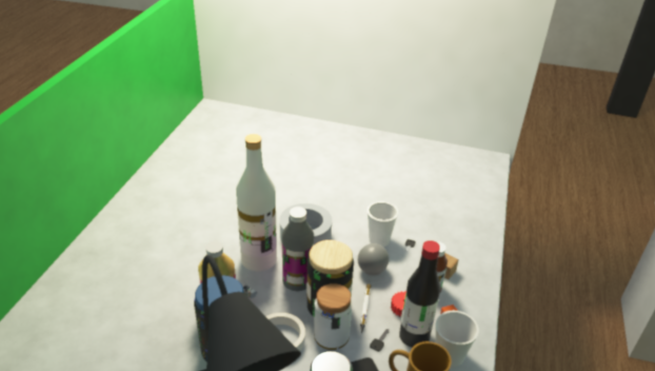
Guess how far the spot at (333, 81) is from the lens. (Unit: cm) 169.7
is the bottle at pixel (296, 250) closer than 60 centimetres to the camera
Answer yes or no. no
Work out whether the spot at (411, 258) or the jar at pixel (333, 316) is the more distant one. spot at (411, 258)
